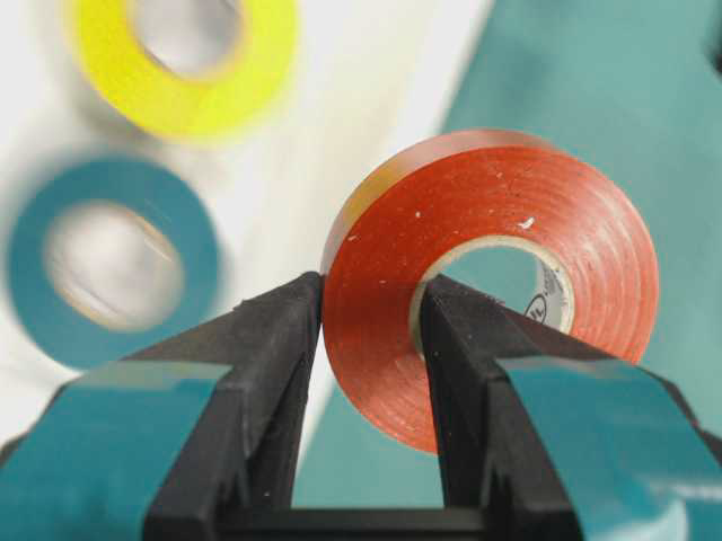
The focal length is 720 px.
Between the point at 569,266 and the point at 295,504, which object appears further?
the point at 295,504

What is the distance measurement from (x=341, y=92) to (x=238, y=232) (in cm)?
6.3

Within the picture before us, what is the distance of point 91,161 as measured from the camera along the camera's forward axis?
0.779 ft

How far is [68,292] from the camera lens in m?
0.237

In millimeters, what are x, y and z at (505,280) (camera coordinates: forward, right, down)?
(281, 61, 6)

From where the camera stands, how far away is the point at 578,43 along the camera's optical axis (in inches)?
10.93

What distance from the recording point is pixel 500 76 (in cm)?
27.3

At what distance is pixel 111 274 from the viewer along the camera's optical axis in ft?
0.818

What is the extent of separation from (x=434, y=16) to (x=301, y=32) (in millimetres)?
44

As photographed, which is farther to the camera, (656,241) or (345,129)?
(656,241)

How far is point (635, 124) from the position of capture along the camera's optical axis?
28.5cm

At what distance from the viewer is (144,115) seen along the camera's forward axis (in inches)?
9.19

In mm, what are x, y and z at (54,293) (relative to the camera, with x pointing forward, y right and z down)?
(234, -96, 9)

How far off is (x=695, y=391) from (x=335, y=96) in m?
0.193

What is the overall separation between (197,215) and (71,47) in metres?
0.073

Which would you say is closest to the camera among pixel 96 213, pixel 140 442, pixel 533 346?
pixel 140 442

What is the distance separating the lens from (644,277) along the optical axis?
0.444 feet

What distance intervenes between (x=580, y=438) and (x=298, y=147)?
20.0 centimetres

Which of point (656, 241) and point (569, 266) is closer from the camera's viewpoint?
point (569, 266)

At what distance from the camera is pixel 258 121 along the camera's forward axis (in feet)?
0.796

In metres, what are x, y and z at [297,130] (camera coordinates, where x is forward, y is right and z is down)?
(0.258, -0.019, -0.049)

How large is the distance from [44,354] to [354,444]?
0.116m

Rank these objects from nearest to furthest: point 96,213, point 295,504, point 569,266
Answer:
point 569,266 < point 96,213 < point 295,504
